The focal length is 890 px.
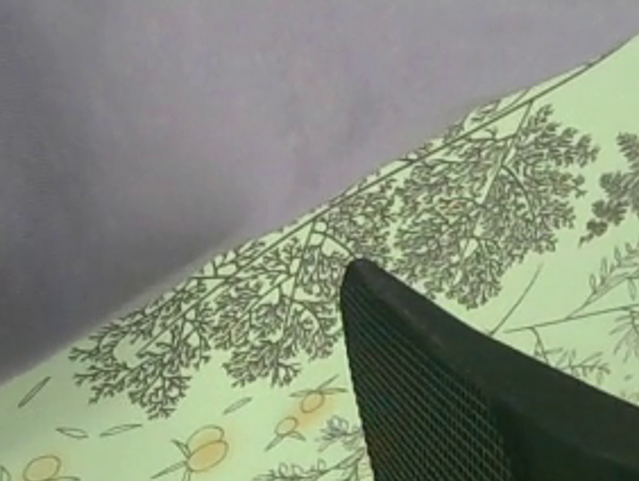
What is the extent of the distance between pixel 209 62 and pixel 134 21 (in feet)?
0.060

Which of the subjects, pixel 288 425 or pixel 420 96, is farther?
pixel 288 425

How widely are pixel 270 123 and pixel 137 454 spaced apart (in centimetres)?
8.7

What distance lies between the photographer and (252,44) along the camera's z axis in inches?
6.65

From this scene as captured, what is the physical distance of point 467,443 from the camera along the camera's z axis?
0.094m

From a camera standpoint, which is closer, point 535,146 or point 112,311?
point 112,311

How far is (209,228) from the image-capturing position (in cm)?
18.6

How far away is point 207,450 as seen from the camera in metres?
0.223

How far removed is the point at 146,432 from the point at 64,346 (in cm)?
3.8

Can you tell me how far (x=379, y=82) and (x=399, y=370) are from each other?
89 mm

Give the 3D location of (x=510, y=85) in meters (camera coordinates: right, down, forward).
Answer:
(0.043, -0.036, 0.213)

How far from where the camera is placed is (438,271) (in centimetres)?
23.5

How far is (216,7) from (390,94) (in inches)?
1.93

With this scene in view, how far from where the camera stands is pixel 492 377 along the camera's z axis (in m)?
0.098

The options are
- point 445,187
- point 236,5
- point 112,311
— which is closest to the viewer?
point 236,5

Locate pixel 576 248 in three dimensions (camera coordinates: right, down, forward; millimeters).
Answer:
(70, 2, 263)

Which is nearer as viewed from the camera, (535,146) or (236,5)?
(236,5)

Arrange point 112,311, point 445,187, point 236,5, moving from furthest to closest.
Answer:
point 445,187 > point 112,311 > point 236,5

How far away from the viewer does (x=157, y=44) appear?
0.518 feet

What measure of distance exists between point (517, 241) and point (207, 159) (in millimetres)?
102

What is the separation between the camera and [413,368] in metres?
0.111

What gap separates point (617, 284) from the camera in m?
0.284

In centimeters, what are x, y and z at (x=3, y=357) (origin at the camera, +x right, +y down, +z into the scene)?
(-6.3, 2.4, 17.2)
